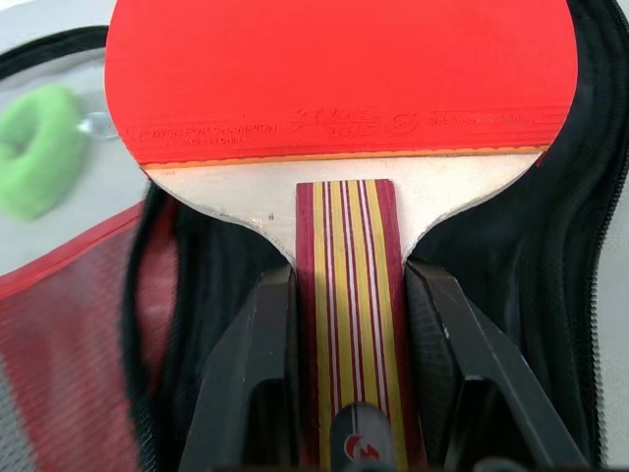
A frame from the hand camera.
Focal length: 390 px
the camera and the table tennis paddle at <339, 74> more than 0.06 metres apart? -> yes
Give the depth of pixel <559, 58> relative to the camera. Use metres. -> Depth: 0.108 metres.
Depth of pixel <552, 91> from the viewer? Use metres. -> I'd say 0.107 metres.
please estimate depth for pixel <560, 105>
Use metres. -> Around 0.106 metres.
